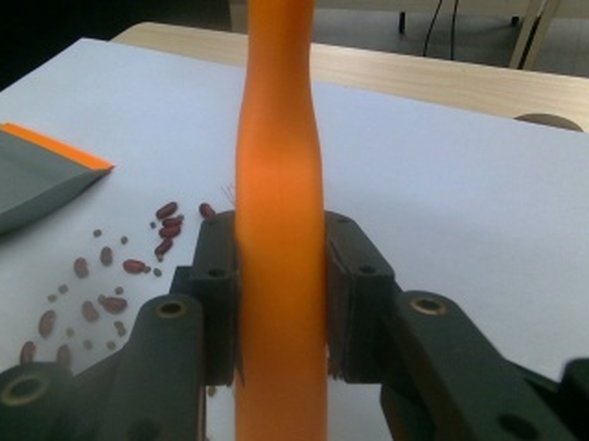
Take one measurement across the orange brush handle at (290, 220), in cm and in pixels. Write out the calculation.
Real size ≈ 1.9 cm
Opposite edges: (236, 220), (323, 220)
Size in the image = 323 − 236 = 87 px
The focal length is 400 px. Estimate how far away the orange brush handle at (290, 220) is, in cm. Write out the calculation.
Depth = focal length × real size ÷ size in the image = 400 × 1.9 ÷ 87 = 8.7 cm
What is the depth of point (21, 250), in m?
0.298
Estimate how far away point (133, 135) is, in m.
0.371
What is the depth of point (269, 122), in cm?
8.4
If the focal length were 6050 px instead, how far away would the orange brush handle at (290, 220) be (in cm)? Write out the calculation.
Depth = focal length × real size ÷ size in the image = 6050 × 1.9 ÷ 87 = 132.1 cm
